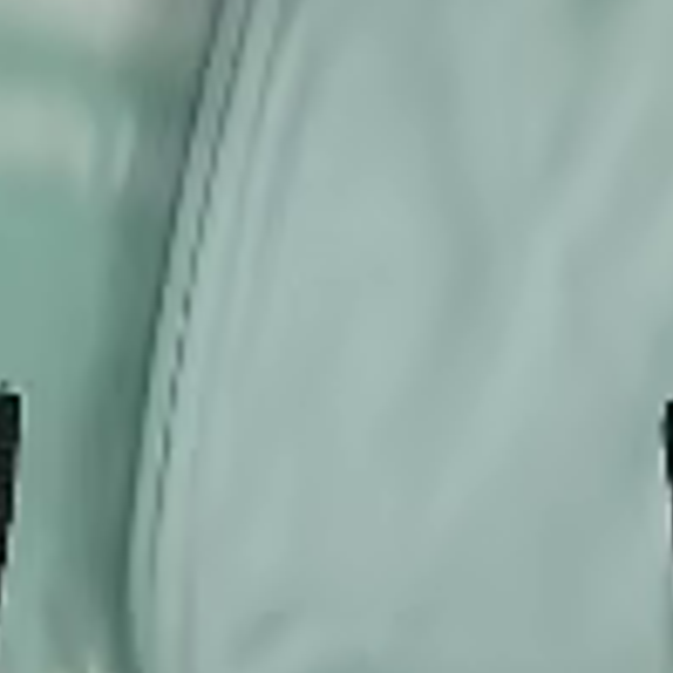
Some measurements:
### How far is the spot at pixel x=370, y=30 from the spot at pixel x=30, y=268?
A) 75 millimetres
B) 149 millimetres
A

### What's the distance from my viewpoint to the spot at pixel x=370, y=411?
A) 1387 millimetres
B) 149 millimetres
C) 313 millimetres
D) 659 millimetres
C

### Given 100 millimetres, is the spot at pixel x=370, y=30 nearer the camera than that?
A) Yes
B) No
B

### Which one is more in the foreground, the spot at pixel x=567, y=424 or the spot at pixel x=30, y=268?
A) the spot at pixel x=30, y=268
B) the spot at pixel x=567, y=424
A

### please estimate depth for the spot at pixel x=635, y=486
A) 770 millimetres
B) 1622 millimetres
C) 365 millimetres
D) 3419 millimetres
C

### For this image, determine the depth of the spot at pixel x=125, y=118.
A) 475 millimetres
B) 151 millimetres
C) 85 millimetres
D) 268 millimetres
D

### Please give distance of the spot at pixel x=635, y=486 from the spot at pixel x=125, y=118.
A) 156 millimetres
B) 72 millimetres
C) 106 millimetres
D) 230 millimetres
A

### Depth estimate for the spot at pixel x=424, y=50, please.
A) 617 millimetres
B) 298 millimetres
C) 1278 millimetres
B

